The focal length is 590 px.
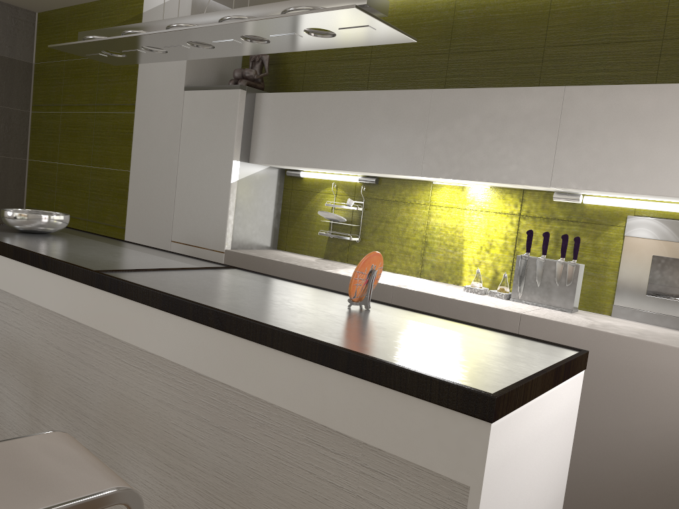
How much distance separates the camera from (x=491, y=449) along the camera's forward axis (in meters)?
1.17

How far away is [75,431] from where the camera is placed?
2.50 metres

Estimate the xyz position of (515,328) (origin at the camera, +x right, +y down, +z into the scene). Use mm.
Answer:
(751, 315, 2508)

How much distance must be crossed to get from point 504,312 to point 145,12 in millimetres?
3236

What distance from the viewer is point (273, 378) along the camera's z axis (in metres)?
1.51

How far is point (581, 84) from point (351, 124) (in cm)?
116

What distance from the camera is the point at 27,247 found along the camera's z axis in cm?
243

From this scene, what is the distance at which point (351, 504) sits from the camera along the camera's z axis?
1613mm

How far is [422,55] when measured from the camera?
10.8 feet

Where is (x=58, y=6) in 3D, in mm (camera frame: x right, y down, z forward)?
(-2278, -2009, 4758)

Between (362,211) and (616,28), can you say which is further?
(362,211)

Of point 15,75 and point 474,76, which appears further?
point 15,75

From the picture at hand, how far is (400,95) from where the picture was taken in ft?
9.84

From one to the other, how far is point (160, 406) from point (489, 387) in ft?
4.46

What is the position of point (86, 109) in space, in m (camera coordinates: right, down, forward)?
(-1.97, -1.13, 4.57)

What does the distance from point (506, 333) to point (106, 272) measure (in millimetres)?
1357

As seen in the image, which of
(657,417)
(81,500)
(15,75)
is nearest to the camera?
(81,500)

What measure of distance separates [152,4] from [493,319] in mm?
3177

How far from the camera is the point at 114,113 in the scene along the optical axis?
171 inches

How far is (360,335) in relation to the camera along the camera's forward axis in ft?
5.08

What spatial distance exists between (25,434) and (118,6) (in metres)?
3.07

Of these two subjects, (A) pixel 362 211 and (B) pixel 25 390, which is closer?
(B) pixel 25 390

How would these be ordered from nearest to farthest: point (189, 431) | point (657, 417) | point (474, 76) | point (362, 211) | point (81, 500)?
point (81, 500) < point (189, 431) < point (657, 417) < point (474, 76) < point (362, 211)
